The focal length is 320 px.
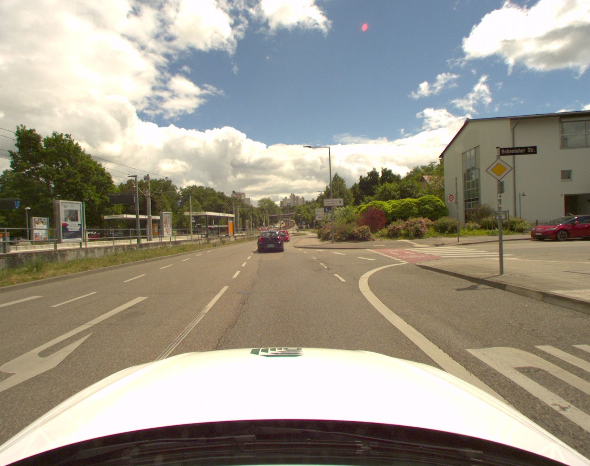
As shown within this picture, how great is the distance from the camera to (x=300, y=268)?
487 inches

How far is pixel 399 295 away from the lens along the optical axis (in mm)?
7196

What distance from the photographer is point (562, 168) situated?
3212 cm

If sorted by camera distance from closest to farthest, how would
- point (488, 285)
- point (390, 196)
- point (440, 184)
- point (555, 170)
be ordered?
point (488, 285) → point (555, 170) → point (390, 196) → point (440, 184)

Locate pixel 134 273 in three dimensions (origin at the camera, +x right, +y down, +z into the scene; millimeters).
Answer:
(-5882, 1458, 11098)

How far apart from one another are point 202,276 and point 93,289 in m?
3.24

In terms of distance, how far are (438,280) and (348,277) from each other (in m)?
2.51

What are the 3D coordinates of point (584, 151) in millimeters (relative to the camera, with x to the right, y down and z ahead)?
(27271, -7603, 31984)

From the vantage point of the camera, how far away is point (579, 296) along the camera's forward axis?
226 inches

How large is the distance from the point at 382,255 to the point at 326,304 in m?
10.3

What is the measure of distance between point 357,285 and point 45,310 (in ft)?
23.2

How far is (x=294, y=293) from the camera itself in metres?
7.57

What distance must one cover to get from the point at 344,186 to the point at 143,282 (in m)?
46.2

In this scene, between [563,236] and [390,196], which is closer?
[563,236]

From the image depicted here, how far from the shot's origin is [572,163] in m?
32.1

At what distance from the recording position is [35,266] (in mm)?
10073

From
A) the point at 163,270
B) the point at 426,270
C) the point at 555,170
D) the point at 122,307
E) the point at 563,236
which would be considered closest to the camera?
the point at 122,307

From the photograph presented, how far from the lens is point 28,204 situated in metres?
33.2

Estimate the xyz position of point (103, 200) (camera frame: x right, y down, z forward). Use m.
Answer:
(-26.52, -4.46, 41.50)

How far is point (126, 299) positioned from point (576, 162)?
40396 millimetres

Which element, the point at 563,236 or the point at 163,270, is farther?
the point at 563,236

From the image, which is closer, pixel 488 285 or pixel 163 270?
pixel 488 285

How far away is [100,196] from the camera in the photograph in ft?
146
